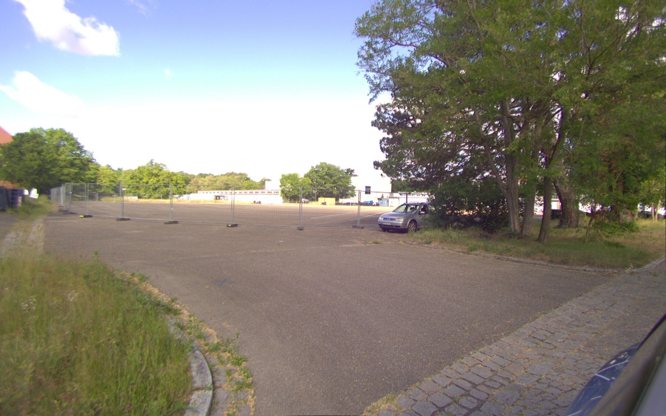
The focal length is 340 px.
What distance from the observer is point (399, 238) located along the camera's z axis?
13.6m

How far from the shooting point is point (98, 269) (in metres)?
5.89

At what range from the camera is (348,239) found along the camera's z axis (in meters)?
13.3

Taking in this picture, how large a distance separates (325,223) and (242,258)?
1229 centimetres

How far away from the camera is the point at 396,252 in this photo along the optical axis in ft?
32.4

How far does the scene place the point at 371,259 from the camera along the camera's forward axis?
28.3 ft

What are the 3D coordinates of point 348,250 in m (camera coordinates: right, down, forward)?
(0.59, 1.33, 10.13)

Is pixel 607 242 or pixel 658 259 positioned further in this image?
pixel 607 242

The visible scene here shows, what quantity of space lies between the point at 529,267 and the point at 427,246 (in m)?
3.76

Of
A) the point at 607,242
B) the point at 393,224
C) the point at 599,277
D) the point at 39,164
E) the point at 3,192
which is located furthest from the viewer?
the point at 39,164

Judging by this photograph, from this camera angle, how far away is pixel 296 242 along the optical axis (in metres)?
11.6

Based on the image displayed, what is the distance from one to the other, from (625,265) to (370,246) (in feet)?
21.9

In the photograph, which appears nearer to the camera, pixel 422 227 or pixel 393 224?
pixel 422 227

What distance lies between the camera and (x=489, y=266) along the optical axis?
8249mm

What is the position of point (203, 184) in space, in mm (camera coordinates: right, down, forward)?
(-6352, -928, 17413)

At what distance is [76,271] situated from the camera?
17.0ft

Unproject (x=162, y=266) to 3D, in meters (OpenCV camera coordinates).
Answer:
(-3.52, 1.28, 7.31)

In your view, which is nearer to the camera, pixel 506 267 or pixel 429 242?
pixel 506 267

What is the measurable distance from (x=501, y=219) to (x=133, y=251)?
42.6ft

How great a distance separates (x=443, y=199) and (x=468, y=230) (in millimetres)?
1487

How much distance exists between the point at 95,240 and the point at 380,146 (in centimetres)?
1749

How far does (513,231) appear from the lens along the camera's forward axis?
39.3ft

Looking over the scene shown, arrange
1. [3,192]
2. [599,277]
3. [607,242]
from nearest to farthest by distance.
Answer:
[599,277] < [607,242] < [3,192]
